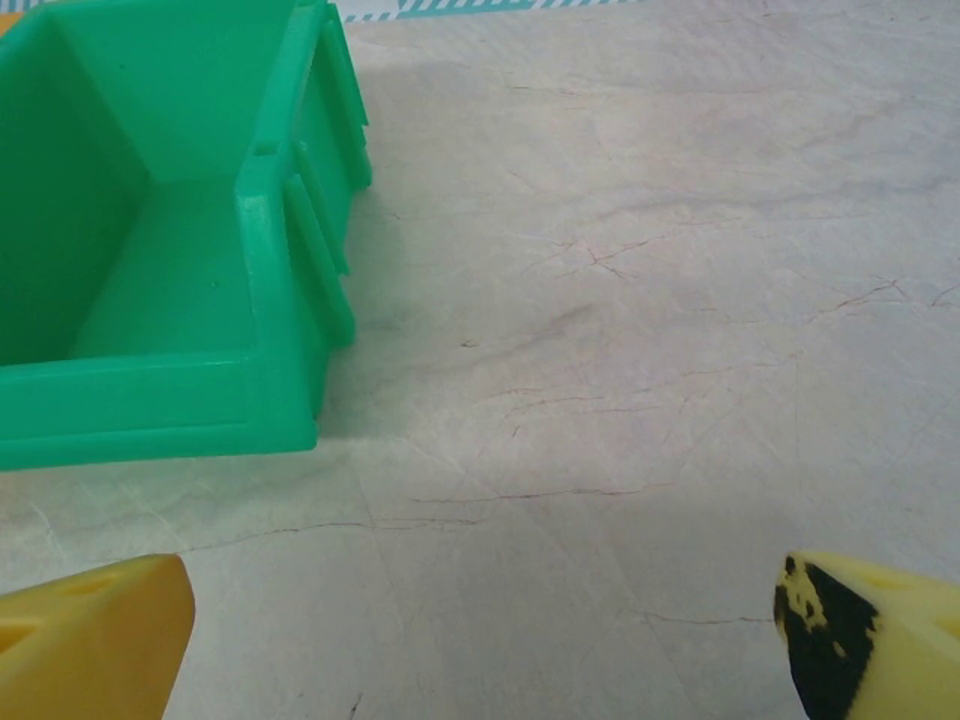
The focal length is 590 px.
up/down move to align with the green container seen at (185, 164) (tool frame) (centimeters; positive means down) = -3.5
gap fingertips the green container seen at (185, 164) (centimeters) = 26.0
